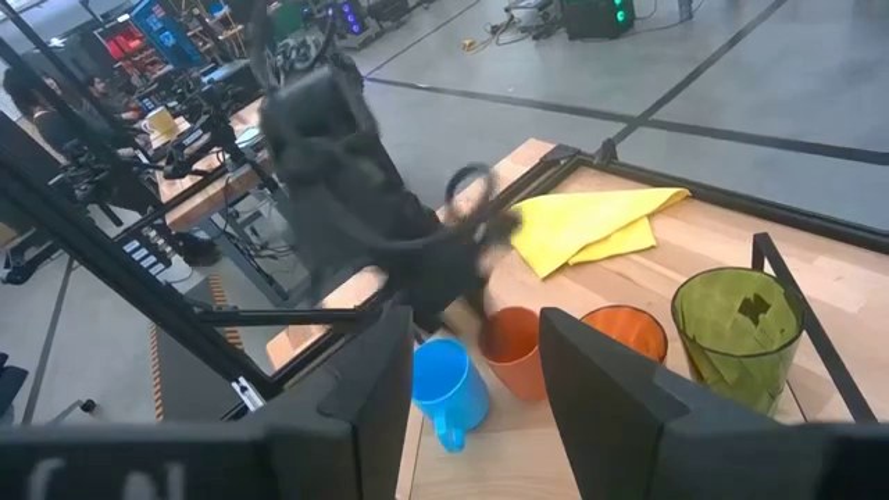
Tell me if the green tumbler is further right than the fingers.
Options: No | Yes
Yes

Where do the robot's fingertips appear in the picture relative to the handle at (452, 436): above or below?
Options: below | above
above

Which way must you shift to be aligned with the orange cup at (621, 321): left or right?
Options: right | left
right

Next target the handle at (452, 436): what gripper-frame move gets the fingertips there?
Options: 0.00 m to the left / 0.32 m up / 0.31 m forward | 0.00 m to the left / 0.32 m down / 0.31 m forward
0.00 m to the left / 0.32 m down / 0.31 m forward

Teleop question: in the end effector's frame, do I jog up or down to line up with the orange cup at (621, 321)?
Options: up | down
down

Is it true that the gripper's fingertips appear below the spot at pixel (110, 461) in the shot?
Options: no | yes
no

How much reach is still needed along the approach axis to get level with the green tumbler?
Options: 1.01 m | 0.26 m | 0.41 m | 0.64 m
0.26 m

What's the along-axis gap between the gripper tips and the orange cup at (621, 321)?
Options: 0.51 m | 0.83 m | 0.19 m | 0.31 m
0.31 m

